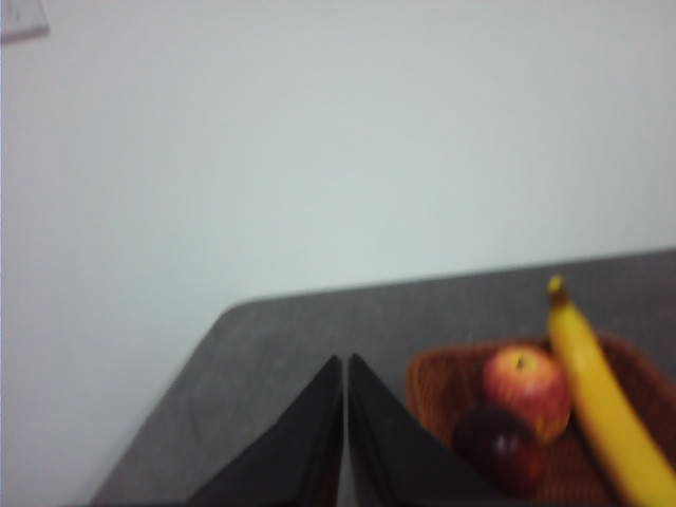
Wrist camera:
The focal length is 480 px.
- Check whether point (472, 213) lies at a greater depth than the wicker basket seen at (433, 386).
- yes
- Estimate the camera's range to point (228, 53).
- about 66.3 centimetres
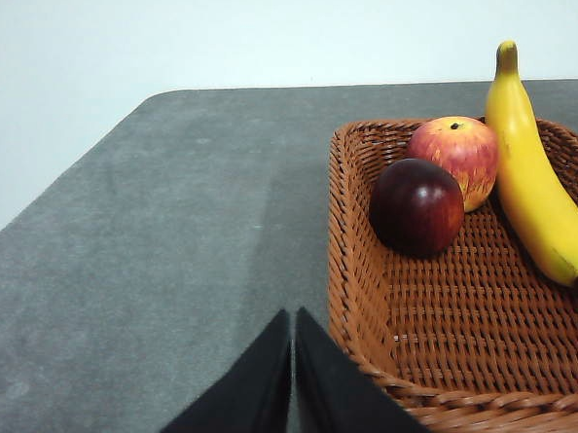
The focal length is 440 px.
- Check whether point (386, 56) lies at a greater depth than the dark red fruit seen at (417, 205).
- yes
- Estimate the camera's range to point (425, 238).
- about 29.2 centimetres
